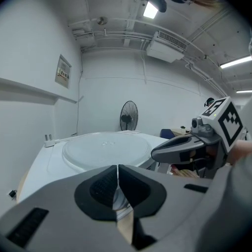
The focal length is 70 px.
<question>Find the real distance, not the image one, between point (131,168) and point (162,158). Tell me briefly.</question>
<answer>Point (131,168) and point (162,158) sit about 0.08 m from each other.</answer>
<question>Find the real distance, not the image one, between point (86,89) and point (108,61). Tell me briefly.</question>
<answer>Point (86,89) and point (108,61) sit about 0.98 m from each other.</answer>
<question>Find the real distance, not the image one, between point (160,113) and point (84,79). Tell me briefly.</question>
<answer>Point (160,113) and point (84,79) sit about 2.30 m from each other.</answer>
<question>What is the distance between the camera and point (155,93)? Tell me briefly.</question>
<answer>Point (155,93) has a depth from the camera of 1.98 m.</answer>
